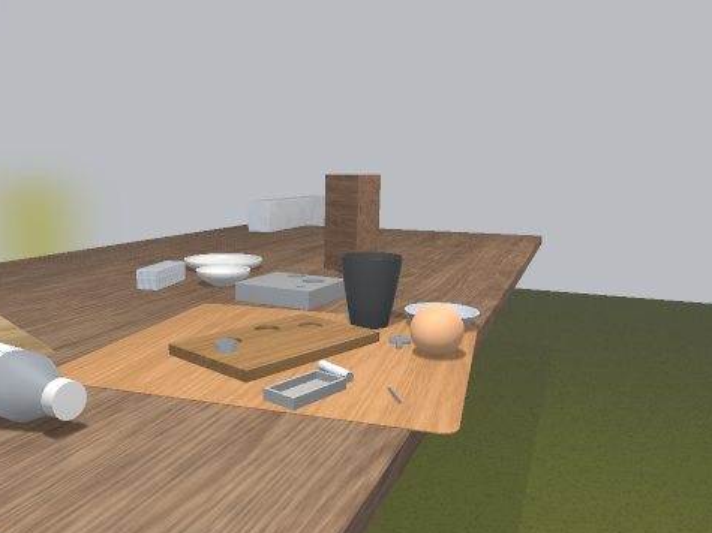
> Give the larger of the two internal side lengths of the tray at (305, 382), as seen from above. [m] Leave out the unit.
0.064
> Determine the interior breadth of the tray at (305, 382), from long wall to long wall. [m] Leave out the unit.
0.030
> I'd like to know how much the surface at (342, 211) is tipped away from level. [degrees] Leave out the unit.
90
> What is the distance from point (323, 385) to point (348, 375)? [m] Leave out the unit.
0.046
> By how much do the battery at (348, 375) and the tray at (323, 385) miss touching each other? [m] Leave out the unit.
0.012
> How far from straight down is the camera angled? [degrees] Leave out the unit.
81
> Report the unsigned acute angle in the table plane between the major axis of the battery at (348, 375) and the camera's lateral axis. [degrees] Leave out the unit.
50
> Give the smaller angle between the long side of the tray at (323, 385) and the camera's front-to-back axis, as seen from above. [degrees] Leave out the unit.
37
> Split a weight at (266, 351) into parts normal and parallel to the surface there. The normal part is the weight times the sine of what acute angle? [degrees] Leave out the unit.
90
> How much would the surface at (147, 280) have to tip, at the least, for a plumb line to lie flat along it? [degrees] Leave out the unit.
0
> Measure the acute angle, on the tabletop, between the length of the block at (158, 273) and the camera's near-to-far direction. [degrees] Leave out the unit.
9
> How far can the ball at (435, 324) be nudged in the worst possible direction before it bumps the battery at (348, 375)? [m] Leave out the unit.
0.101
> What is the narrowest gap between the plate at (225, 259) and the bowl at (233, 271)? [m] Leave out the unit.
0.055
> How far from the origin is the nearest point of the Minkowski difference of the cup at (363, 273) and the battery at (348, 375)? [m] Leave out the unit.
0.167
